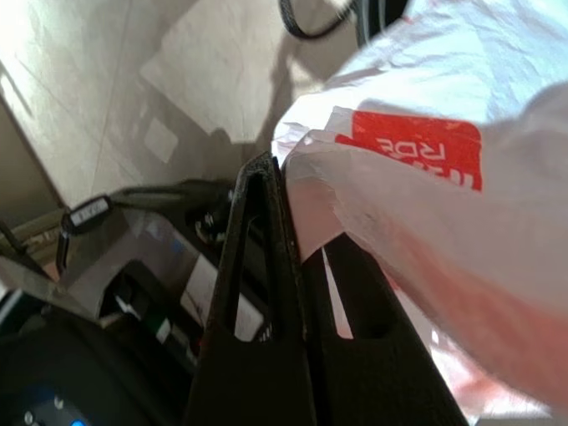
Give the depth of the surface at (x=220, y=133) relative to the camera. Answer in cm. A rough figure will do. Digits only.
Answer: 79
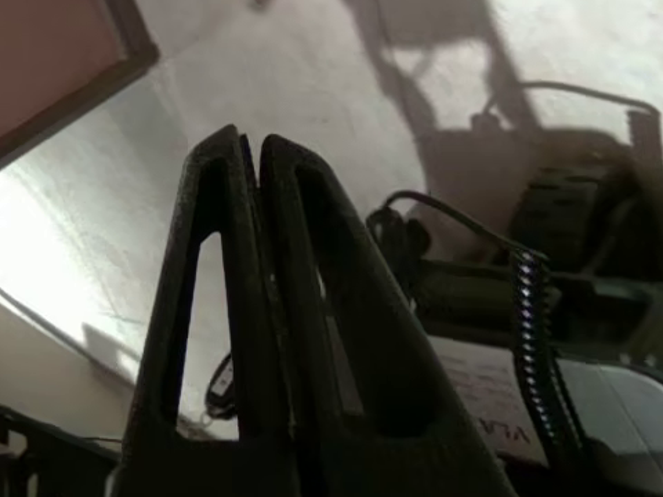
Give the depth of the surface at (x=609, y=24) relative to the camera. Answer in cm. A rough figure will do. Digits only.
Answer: 67
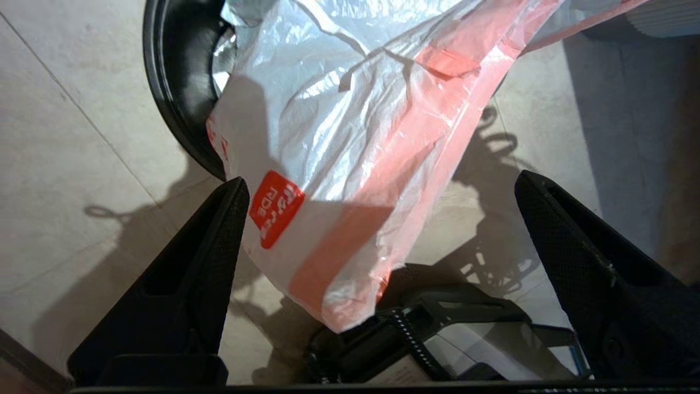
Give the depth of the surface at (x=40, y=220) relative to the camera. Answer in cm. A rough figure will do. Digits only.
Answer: 52
